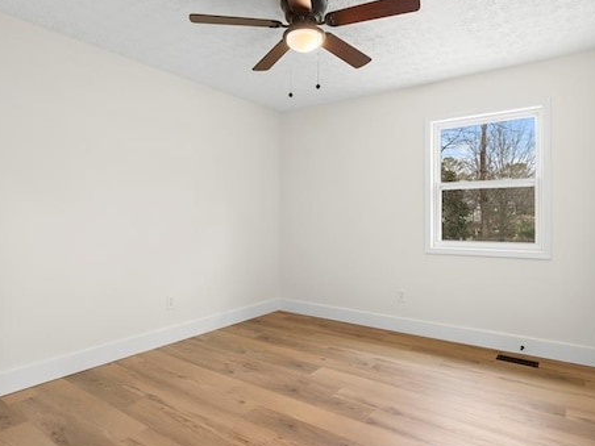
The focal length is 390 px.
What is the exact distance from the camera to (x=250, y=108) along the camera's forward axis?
4661 millimetres

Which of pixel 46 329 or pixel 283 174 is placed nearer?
pixel 46 329

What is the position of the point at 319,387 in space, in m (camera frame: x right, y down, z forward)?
(0.16, 1.18, 2.79)

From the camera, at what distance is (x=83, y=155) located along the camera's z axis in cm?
311

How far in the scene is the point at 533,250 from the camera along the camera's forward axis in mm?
3497

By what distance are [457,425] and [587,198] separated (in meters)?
2.19

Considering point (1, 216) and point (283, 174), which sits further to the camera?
point (283, 174)

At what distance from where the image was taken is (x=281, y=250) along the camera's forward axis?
16.8ft

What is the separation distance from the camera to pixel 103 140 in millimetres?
3232

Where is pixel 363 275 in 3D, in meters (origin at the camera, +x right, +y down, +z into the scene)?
(0.75, 0.59, 4.39)

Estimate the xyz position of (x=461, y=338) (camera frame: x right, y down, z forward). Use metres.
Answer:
(1.57, 1.11, 3.74)

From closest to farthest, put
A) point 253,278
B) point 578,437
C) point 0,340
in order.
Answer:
point 578,437
point 0,340
point 253,278

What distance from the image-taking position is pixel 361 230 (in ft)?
14.5

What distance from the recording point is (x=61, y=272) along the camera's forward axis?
2977 mm

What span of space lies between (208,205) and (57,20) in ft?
6.74

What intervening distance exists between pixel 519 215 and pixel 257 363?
274cm

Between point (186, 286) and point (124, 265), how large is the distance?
2.33ft

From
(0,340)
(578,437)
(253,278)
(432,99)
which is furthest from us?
(253,278)

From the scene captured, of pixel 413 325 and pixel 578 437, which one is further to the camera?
pixel 413 325

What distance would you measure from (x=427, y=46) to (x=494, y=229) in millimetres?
1847

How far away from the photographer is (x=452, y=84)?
149 inches

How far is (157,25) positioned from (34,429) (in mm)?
2714

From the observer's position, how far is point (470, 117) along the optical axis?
373cm
